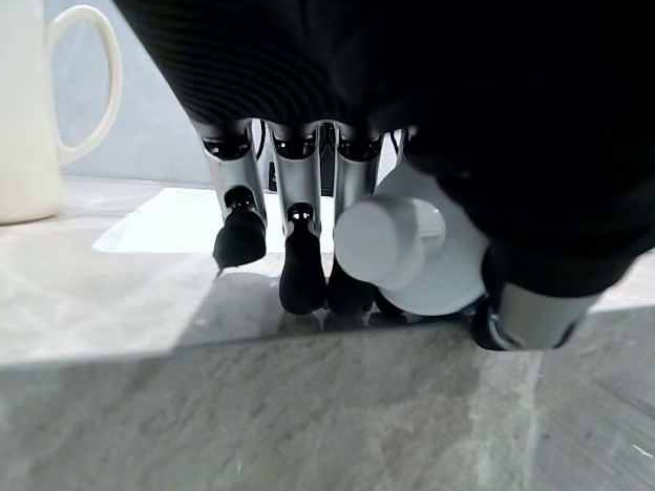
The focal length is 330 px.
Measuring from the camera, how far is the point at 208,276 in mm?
144

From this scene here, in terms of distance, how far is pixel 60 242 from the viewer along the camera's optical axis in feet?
0.571

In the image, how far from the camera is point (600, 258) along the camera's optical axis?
6.1cm

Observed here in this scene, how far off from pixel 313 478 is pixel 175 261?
11.0cm

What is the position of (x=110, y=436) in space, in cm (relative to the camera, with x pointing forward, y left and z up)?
(9.1, 6.1, -5.4)

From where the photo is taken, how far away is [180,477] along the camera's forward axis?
0.099 metres

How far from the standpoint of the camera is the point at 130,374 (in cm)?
8.9

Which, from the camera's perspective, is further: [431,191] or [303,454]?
[303,454]

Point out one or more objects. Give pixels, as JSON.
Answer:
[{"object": "white cap", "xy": [396, 242]}]

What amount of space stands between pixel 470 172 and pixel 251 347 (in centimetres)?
7.6

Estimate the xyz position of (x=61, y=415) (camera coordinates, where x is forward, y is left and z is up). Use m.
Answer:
(0.086, 0.071, -0.046)

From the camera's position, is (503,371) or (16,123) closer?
(503,371)

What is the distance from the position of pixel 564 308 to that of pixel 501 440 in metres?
0.051

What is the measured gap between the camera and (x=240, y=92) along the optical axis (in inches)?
3.16

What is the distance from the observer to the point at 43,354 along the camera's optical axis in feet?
0.277

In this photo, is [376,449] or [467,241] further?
[376,449]

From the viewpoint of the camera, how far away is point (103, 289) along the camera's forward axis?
123 millimetres

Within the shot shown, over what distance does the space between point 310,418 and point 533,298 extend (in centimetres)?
7.8
